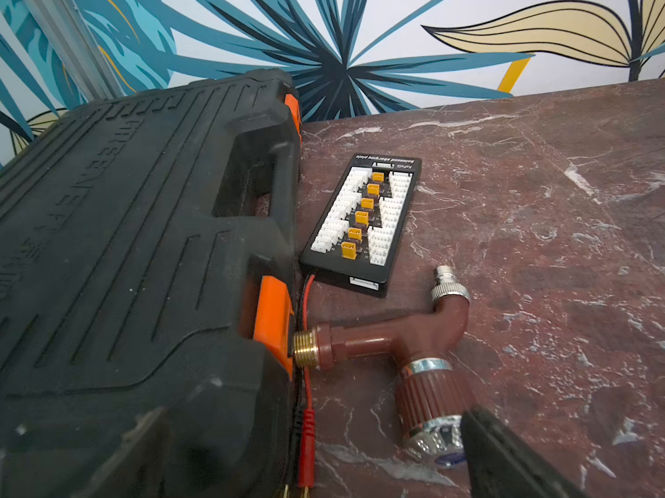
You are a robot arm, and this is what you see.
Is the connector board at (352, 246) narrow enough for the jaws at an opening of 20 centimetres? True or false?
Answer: true
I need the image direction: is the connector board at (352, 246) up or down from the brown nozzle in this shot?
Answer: up
